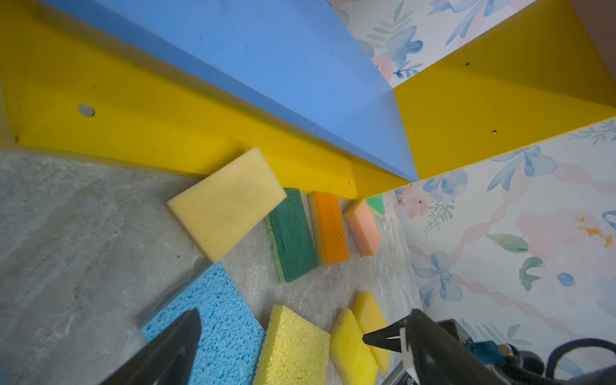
1. What is the separation between the fingertips and the yellow sponge @ (294, 361) (metres)? Format: JSON
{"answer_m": 0.192}
2. In this image, how far are the gripper's fingertips from the green sponge @ (294, 253) (metres)? Format: JSON
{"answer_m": 0.204}
